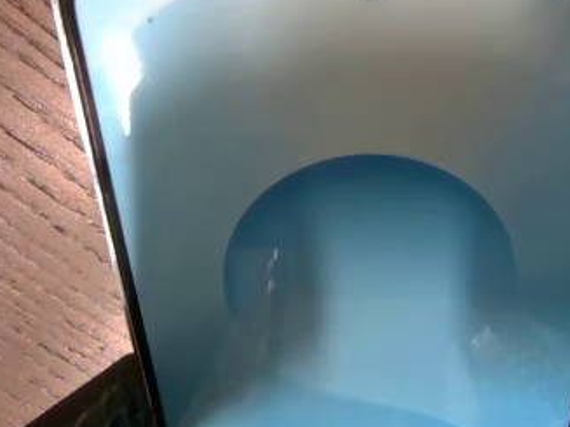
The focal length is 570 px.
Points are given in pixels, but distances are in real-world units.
Euclidean distance pixel (93,4) to pixel (295,290) - 2 inches
pixel (393,154) depth value - 3 inches
depth of pixel (220,204) - 3 inches
line length pixel (220,204) to pixel (169,7) - 1 inch
